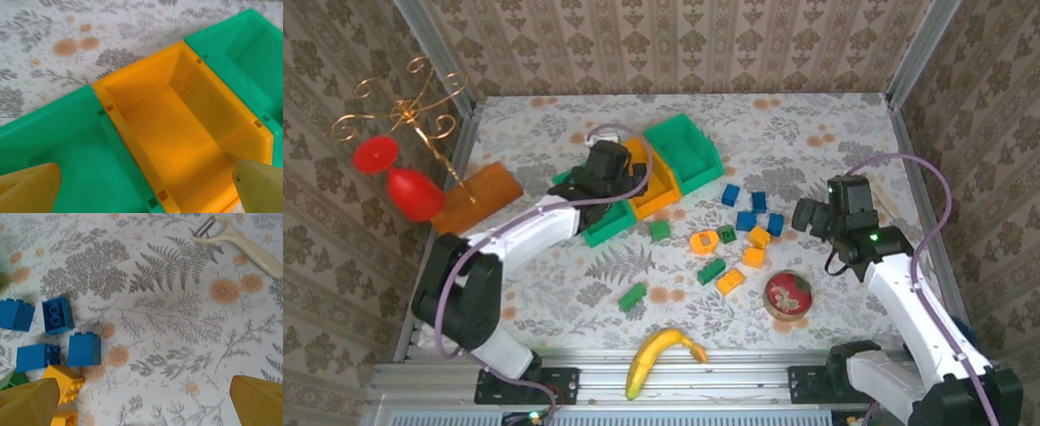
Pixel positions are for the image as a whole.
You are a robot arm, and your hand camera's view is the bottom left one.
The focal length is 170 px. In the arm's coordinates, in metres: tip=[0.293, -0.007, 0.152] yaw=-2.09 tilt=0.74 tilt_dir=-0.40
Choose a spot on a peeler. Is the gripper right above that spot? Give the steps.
Peeler: pixel (238, 239)
Going straight down, the gripper lands at: (156, 377)
Error right in the image ~ 0.128 m
Error up in the image ~ 0.186 m
Image right, in the arm's axes = (cos(yaw), sin(yaw)) = (cos(-2.09), sin(-2.09)) = (-0.496, -0.868)
Image up, in the arm's axes = (-sin(yaw), cos(yaw)) = (0.868, -0.496)
Move = error right * image right + error up * image up = 0.128 * (-0.496, -0.868) + 0.186 * (0.868, -0.496) = (0.098, -0.203) m
Goal = tip + move = (0.293, -0.007) + (0.098, -0.203) = (0.391, -0.210) m
Length of the move = sqrt(0.098**2 + (-0.203)**2) = 0.225 m
Lined up (within 0.02 m)? 0.225 >= 0.02, so no
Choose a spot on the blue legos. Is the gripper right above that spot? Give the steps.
Blue legos: pixel (84, 349)
Going straight down, the gripper lands at: (156, 377)
Error right in the image ~ -0.087 m
Error up in the image ~ 0.035 m
Image right, in the arm's axes = (cos(yaw), sin(yaw)) = (cos(-2.09), sin(-2.09)) = (-0.496, -0.868)
Image up, in the arm's axes = (-sin(yaw), cos(yaw)) = (0.868, -0.496)
Move = error right * image right + error up * image up = -0.087 * (-0.496, -0.868) + 0.035 * (0.868, -0.496) = (0.074, 0.058) m
Goal = tip + move = (0.293, -0.007) + (0.074, 0.058) = (0.367, 0.051) m
Length of the move = sqrt(0.074**2 + 0.058**2) = 0.094 m
Lined up (within 0.02 m)? 0.094 >= 0.02, so no
